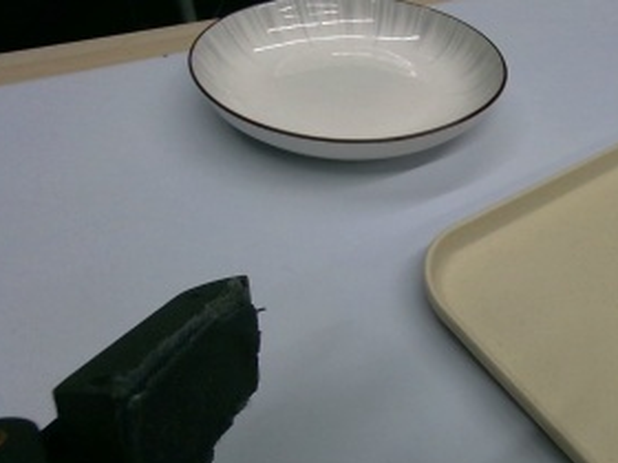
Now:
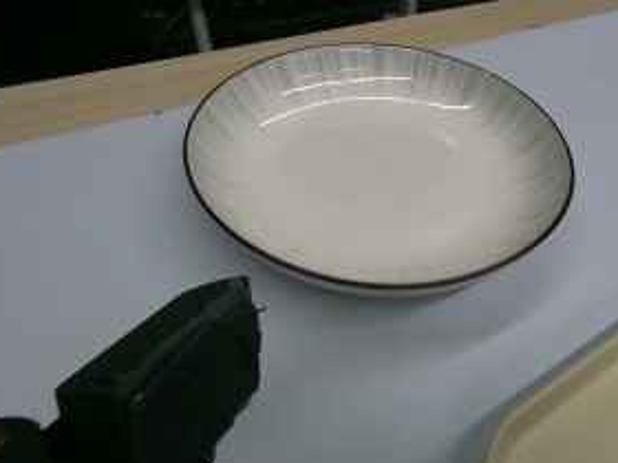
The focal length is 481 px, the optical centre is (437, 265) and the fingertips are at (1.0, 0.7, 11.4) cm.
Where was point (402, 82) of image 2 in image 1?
[370, 24]
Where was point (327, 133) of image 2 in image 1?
[306, 64]
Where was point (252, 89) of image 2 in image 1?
[242, 26]
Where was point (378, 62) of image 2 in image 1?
[348, 6]
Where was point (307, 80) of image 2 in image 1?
[288, 21]
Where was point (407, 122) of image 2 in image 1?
[374, 56]
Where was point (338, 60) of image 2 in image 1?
[314, 5]
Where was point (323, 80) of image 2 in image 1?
[301, 21]
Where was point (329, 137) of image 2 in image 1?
[308, 67]
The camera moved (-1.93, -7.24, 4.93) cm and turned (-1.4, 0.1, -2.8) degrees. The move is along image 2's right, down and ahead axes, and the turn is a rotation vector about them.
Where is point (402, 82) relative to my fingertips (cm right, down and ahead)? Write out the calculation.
In image 1: (370, 24)
Lens distortion: small
Corrected for the turn = (370, 24) rotated by (1.4, -0.1, 2.8) degrees = (381, 6)
Shift in y = 6 − 82 = -76 px
Pixels from centre = 6 − 265 = -259 px
Depth = (focal length × move down − pixels from centre × move ahead) ÷ shift = (481 × (-7.24) − (-259) × 4.93) ÷ (-76) = (-3482.44 − (-1276.87)) ÷ (-76) = -2205.57 ÷ (-76) = 29.0 cm
Right of the camera = (x − centre x) × depth ÷ focal length = (402 − 437) × 29.0 ÷ 481 = -2.1 cm
Down from the camera = (y − centre y) × depth ÷ focal length = (82 − 265) × 29.0 ÷ 481 = -11.0 cm
Offset = (right, down, depth) − fingertips = (-2.1, -11.0, 29.0) − (1.0, 0.7, 11.4) = (-3.1, -11.7, 17.6) cm
Between the fingers? no
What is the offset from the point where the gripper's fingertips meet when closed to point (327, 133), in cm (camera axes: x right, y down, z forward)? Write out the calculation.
In image 1: (306, 64)
Lens distortion: small
Corrected for the turn = (306, 64) rotated by (1.4, -0.1, 2.8) degrees = (314, 44)
Shift in y = 44 − 133 = -89 px
Pixels from centre = 44 − 265 = -221 px
Depth = (focal length × move down − pixels from centre × move ahead) ÷ shift = (481 × (-7.24) − (-221) × 4.93) ÷ (-89) = (-3482.44 − (-1089.53)) ÷ (-89) = -2392.91 ÷ (-89) = 26.9 cm
Right of the camera = (x − centre x) × depth ÷ focal length = (327 − 437) × 26.9 ÷ 481 = -6.2 cm
Down from the camera = (y − centre y) × depth ÷ focal length = (133 − 265) × 26.9 ÷ 481 = -7.4 cm
Offset = (right, down, depth) − fingertips = (-6.2, -7.4, 26.9) − (1.0, 0.7, 11.4) = (-7.2, -8.1, 15.5) cm
Between the fingers? no
